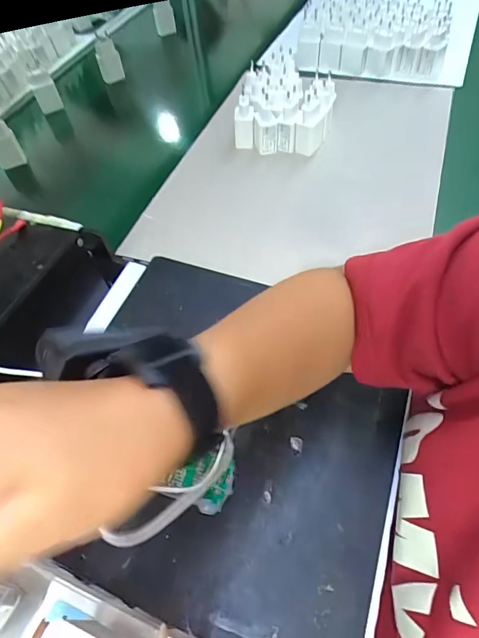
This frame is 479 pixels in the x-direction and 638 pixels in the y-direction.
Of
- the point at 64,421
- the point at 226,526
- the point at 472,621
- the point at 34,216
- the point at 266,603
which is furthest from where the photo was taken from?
the point at 34,216

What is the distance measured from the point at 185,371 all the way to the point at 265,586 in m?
0.198

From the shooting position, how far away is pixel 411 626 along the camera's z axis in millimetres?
229

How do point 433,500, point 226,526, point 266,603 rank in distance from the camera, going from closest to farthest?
1. point 433,500
2. point 266,603
3. point 226,526

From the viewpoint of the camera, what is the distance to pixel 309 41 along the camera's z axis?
688 mm

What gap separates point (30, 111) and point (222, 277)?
2.014 ft

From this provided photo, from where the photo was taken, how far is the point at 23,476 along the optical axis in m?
0.130

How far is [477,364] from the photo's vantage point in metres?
0.222

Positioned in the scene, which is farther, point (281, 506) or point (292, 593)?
point (281, 506)

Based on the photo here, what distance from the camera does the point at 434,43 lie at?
606 millimetres

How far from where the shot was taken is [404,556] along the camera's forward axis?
25.9 centimetres

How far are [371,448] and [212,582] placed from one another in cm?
15.4

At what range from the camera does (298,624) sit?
0.270 meters

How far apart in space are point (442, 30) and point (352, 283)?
1.807 ft

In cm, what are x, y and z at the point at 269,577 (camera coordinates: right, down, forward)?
(2.1, 18.0, 28.6)

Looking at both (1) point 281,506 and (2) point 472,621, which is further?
(1) point 281,506

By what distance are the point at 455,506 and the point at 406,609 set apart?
3.06 inches

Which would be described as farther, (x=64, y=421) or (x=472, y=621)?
(x=472, y=621)

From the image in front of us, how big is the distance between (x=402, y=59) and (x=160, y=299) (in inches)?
21.52

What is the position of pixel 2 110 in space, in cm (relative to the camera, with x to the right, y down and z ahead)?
(-43.9, -38.6, 75.7)

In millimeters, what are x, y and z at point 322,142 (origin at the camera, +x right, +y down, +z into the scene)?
(125, -265, 613)

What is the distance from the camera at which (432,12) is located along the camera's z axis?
582 millimetres

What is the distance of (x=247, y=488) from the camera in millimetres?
320
